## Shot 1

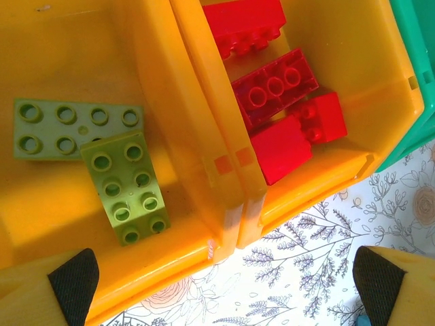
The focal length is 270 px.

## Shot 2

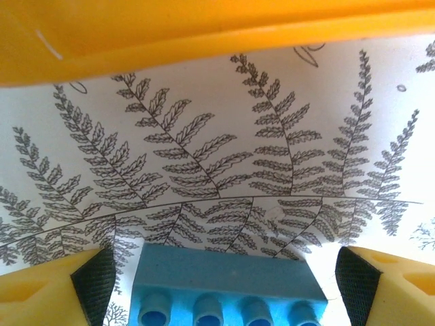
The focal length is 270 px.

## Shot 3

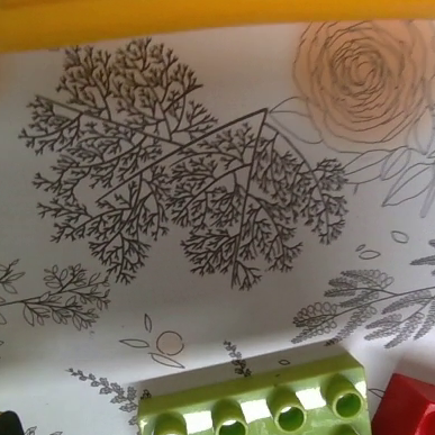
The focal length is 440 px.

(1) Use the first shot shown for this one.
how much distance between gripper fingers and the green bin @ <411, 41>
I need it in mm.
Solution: 155 mm
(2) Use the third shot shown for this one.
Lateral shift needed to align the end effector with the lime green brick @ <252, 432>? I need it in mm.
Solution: 5 mm to the right
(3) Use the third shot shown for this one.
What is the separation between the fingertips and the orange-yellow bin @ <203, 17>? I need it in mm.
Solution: 95 mm
